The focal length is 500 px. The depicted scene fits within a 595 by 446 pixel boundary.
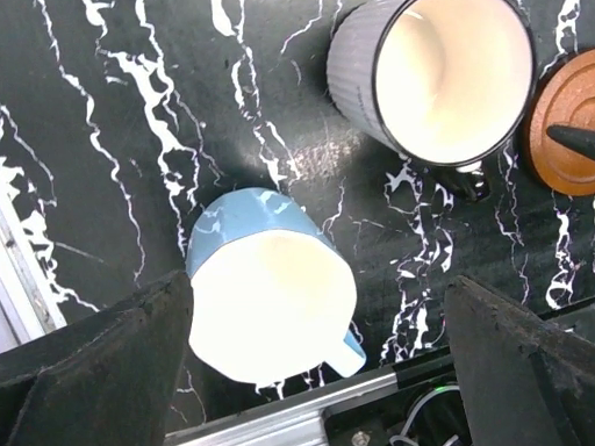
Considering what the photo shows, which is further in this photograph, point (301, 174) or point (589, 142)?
point (301, 174)

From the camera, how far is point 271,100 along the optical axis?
32.0 cm

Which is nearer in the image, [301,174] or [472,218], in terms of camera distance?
[301,174]

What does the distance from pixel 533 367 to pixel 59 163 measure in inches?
11.64

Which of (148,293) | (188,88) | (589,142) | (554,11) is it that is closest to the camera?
(148,293)

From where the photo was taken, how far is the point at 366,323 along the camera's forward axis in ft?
1.28

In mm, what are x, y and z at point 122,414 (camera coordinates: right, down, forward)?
(-34, 38, 101)

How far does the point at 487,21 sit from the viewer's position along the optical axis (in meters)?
0.25

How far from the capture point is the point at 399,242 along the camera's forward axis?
1.223 feet

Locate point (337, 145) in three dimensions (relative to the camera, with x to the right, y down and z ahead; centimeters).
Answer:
(2.8, -5.2, 33.8)

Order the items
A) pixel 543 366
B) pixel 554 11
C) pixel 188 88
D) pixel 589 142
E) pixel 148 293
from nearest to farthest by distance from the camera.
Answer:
pixel 543 366 → pixel 148 293 → pixel 589 142 → pixel 188 88 → pixel 554 11

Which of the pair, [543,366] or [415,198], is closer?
[543,366]

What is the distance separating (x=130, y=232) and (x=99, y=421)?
252mm

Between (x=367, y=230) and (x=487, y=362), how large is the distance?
0.26 meters

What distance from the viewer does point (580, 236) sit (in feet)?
1.33

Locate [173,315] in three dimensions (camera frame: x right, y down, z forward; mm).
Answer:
(-32, 24, 134)

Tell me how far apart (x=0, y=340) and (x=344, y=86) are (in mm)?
275

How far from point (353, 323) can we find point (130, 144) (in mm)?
207

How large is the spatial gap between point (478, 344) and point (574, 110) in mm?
308

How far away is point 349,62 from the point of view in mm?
268

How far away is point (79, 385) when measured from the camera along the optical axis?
8.4 cm

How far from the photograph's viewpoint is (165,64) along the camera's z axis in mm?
301

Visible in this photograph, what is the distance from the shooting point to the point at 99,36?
0.29m
